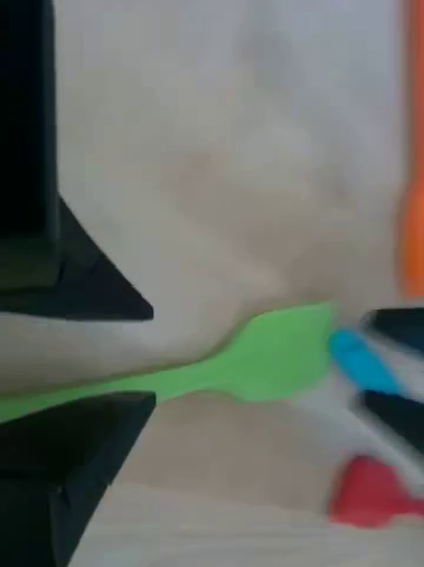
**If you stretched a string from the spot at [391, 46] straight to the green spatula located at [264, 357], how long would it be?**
17.0 cm

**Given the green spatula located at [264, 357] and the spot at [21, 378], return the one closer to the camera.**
The spot at [21, 378]

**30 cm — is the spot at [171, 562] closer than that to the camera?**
Yes

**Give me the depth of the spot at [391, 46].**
20.3 cm

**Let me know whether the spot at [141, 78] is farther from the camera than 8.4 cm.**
Yes

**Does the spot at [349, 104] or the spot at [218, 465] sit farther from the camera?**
The spot at [349, 104]

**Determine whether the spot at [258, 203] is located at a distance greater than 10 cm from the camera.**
Yes

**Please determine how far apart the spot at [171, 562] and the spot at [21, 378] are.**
10.3 cm

